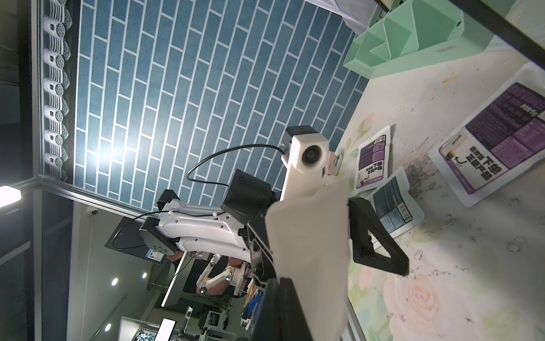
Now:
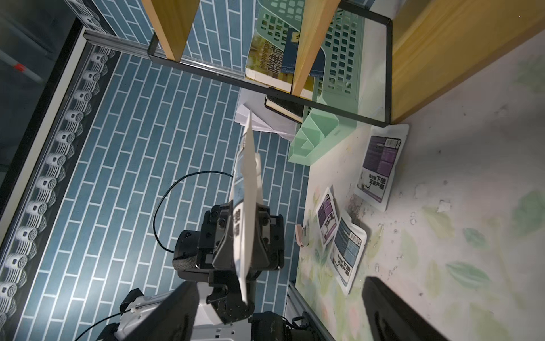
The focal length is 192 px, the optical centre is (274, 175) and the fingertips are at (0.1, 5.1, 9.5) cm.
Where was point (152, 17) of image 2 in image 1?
out of view
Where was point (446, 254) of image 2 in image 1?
[543, 318]
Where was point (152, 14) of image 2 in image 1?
out of view
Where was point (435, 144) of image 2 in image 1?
out of view
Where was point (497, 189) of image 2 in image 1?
out of view
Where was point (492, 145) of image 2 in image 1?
out of view
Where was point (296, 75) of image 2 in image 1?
out of view
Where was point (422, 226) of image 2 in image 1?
[526, 263]
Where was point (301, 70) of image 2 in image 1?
out of view
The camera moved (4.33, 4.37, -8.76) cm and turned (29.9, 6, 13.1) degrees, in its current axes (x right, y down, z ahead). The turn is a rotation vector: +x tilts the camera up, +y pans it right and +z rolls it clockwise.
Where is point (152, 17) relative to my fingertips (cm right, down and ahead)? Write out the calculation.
Match in image 1: out of view, so can't triangulate
Estimated depth ≈ 20.2 cm
Right of the camera ≈ -12.9 cm
Down from the camera ≈ -15.6 cm
From the fingertips = (right, down, depth) - fingertips = (-12.9, -15.6, 20.2) - (0.1, 5.1, 9.5) = (-13.0, -20.7, 10.7) cm
Between the fingers? no
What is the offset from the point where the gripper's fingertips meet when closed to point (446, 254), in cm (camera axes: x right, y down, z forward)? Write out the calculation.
Match in image 1: (543, 318)
Lens distortion: small, but non-square pixels can throw off triangulation
Estimated depth ≈ 19.7 cm
Right of the camera ≈ 17.7 cm
Down from the camera ≈ 7.5 cm
From the fingertips = (right, down, depth) - fingertips = (17.7, 7.5, 19.7) - (0.1, 5.1, 9.5) = (17.6, 2.4, 10.2) cm
Between the fingers? no
